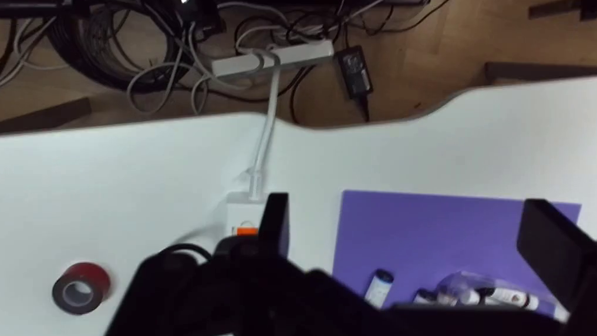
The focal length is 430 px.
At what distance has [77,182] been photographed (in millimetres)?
478

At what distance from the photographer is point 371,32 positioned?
1.176 m

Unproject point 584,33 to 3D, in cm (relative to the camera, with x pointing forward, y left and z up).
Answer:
(123.5, -85.9, 40.4)

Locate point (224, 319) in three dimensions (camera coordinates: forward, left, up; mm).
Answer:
(117, 20, -40)

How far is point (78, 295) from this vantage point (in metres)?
0.493

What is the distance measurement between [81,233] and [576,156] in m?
0.601

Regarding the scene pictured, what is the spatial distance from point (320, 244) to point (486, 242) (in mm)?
218

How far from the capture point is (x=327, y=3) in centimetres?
112.4

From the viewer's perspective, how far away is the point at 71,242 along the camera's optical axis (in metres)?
0.494

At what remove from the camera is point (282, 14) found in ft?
3.687

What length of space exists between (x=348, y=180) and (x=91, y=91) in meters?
0.921

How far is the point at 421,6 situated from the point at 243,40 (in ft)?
1.643

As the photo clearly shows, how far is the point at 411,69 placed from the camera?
1214mm

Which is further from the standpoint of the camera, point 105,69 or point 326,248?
point 105,69

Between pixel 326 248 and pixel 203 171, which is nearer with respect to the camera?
pixel 203 171

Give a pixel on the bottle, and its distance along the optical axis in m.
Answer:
(380, 289), 0.524 m

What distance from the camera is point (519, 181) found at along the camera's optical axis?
529mm

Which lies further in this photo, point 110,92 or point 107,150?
point 110,92
